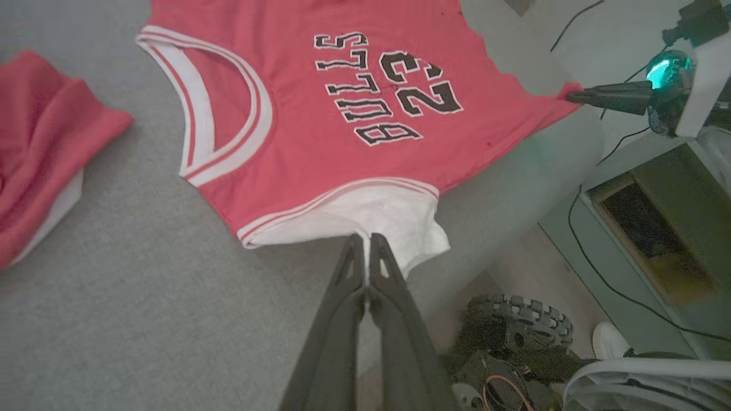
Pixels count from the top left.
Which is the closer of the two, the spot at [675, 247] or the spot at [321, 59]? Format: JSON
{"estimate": "spot at [321, 59]"}
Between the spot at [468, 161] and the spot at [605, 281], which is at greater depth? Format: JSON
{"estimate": "spot at [605, 281]"}
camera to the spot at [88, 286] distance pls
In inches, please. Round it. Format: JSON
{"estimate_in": 6}
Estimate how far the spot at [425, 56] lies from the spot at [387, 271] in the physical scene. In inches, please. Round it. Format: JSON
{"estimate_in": 14}
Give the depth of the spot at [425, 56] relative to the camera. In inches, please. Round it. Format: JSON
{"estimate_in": 14}
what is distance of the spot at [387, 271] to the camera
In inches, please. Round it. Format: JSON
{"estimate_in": 3}
